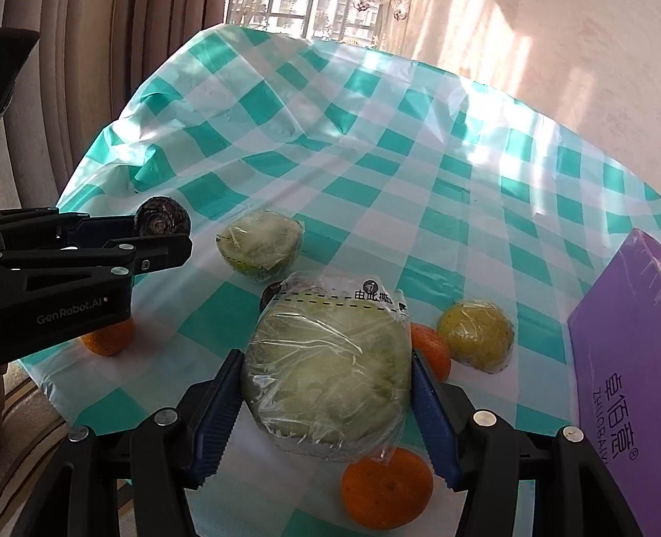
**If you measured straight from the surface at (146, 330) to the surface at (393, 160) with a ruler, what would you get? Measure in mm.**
approximately 423 millimeters

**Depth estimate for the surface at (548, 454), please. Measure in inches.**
approximately 2.3 inches

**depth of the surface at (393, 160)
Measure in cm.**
approximately 47.3 centimeters

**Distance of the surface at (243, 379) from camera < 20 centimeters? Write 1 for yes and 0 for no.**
1

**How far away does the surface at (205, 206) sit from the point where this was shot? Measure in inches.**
approximately 11.3 inches

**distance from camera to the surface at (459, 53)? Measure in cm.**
approximately 82.5 centimeters

